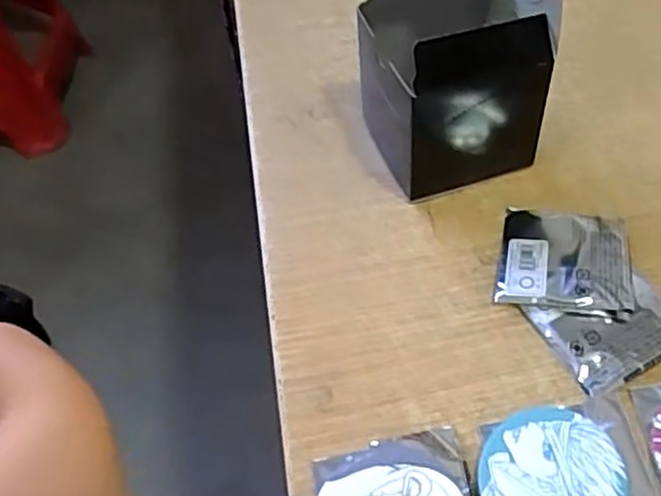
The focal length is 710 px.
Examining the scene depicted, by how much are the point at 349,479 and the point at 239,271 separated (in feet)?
3.17

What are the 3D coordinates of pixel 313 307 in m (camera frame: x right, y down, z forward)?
(-0.006, 0.029, 0.372)

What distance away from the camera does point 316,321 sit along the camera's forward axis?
367mm

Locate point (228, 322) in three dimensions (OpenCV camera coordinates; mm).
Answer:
(-155, 119, 1226)

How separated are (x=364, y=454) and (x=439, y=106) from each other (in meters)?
0.20

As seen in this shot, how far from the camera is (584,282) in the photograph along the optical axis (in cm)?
35.0

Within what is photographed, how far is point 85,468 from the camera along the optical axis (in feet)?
0.81

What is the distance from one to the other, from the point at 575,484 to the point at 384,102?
0.22 m

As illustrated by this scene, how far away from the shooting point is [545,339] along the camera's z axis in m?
0.34

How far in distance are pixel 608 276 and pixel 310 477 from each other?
175mm

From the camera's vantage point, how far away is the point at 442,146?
424 mm

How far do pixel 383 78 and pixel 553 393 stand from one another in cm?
19.0

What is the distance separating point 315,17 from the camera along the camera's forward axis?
20.37 inches

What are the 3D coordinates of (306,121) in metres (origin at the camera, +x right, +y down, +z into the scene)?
(-0.011, -0.081, 0.453)

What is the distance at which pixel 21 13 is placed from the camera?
163.1cm

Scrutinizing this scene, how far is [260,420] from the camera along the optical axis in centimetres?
112.7

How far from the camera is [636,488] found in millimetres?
295
